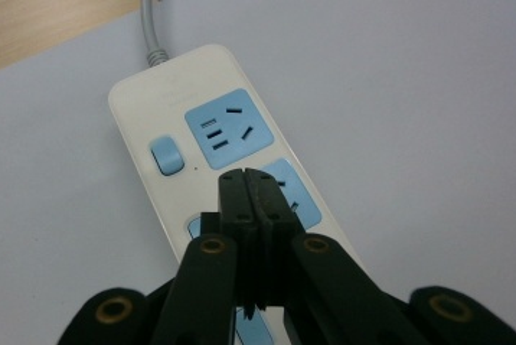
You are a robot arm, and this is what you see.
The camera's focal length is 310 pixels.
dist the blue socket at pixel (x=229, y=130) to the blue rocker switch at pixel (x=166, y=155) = 1.3 inches.
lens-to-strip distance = 6.3 inches.
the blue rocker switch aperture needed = 0.5 inches.
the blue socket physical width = 1.3 inches.
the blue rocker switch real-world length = 0.8 inches.
